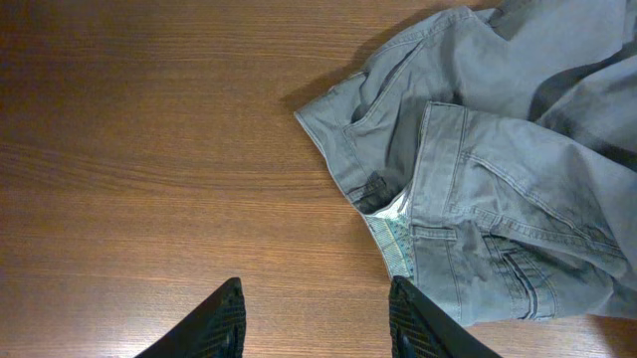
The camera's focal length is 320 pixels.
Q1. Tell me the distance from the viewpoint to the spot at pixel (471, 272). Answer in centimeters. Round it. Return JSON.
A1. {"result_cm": 29}

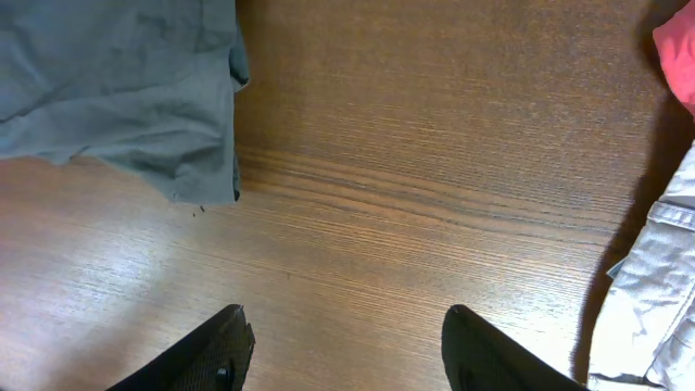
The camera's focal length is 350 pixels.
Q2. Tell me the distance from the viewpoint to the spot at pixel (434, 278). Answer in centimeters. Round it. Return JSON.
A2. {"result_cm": 28}

